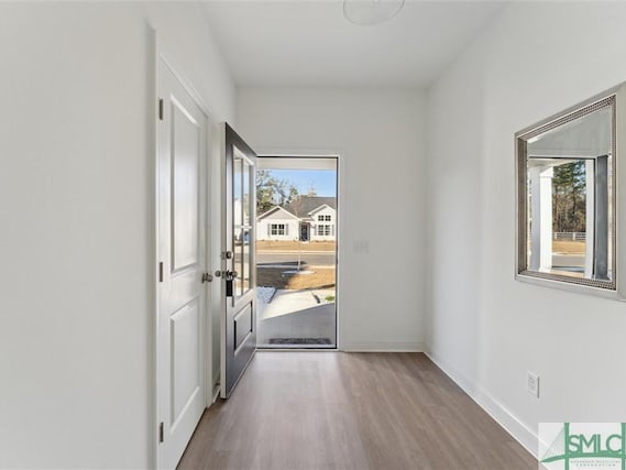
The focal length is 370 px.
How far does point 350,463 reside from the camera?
6.28 feet

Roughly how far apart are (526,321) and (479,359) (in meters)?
0.65

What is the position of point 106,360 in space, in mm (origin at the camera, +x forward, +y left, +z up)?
(1161, 658, -399)

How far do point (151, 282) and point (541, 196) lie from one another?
79.7 inches

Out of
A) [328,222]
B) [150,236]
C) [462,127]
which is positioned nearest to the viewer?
[150,236]

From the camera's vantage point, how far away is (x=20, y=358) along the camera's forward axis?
31.2 inches

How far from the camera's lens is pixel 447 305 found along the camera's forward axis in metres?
3.26

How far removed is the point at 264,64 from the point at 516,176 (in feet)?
7.02

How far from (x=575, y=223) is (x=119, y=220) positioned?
6.52 ft

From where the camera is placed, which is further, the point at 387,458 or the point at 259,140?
the point at 259,140

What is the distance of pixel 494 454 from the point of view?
2.05 m

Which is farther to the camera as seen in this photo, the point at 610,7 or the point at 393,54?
the point at 393,54

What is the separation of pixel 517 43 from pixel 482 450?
92.4 inches

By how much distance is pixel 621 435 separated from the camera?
1600 mm

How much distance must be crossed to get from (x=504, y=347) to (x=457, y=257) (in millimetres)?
856

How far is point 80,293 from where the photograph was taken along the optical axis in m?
1.02

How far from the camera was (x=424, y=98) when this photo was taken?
3.73 meters

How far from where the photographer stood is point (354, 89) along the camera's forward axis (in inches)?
145

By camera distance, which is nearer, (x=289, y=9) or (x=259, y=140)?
(x=289, y=9)

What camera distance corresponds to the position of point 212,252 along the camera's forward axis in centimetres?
260

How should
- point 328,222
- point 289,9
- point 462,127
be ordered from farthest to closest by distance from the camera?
point 328,222
point 462,127
point 289,9

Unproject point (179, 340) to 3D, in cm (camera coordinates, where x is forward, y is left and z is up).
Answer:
(193, 70, -55)

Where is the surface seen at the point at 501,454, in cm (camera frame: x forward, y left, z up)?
(205, -101, -118)
